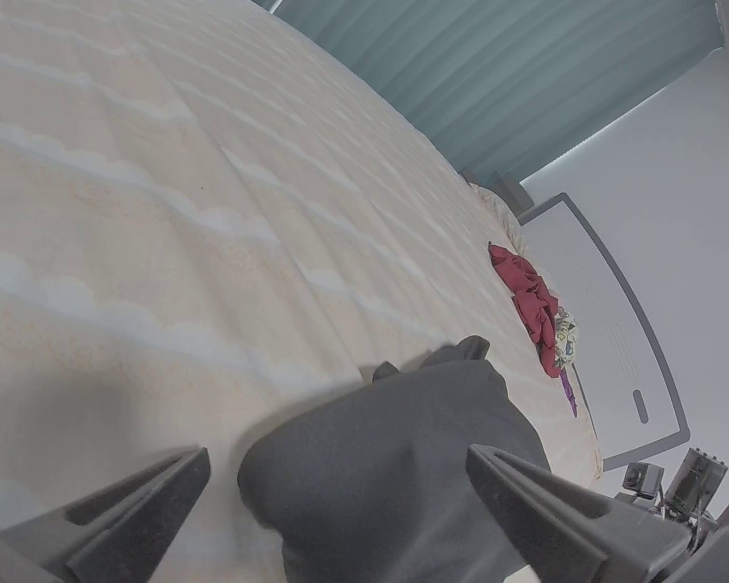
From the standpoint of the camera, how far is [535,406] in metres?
0.456

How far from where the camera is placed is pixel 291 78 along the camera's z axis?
0.392 metres

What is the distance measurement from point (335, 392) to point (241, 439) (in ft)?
0.195

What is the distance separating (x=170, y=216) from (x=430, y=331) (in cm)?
23.3

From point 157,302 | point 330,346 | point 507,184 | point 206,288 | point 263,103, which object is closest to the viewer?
point 157,302

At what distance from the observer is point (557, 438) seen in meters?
0.507

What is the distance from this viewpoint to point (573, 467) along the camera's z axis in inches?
21.23

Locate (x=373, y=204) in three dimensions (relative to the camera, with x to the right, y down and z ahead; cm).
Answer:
(1.2, -10.2, 32.7)

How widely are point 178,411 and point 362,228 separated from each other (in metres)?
0.224

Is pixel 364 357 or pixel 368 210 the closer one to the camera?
pixel 364 357

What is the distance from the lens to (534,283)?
30.15 inches

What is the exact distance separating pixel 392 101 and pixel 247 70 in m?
1.327

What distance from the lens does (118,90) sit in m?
0.131

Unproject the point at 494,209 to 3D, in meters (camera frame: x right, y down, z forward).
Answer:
(0.694, -0.442, 1.432)

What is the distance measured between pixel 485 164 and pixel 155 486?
2.156 m

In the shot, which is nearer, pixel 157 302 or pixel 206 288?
pixel 157 302

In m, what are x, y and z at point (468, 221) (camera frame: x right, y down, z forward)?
(0.297, -0.200, 0.784)

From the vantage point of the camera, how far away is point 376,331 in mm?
205

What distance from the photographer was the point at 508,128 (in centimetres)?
154.1

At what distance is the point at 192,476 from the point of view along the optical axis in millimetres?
68

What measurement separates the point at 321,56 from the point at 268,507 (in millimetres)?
1041

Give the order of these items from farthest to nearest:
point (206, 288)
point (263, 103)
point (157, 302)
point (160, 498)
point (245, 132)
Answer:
1. point (263, 103)
2. point (245, 132)
3. point (206, 288)
4. point (157, 302)
5. point (160, 498)

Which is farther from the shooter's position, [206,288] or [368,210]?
[368,210]
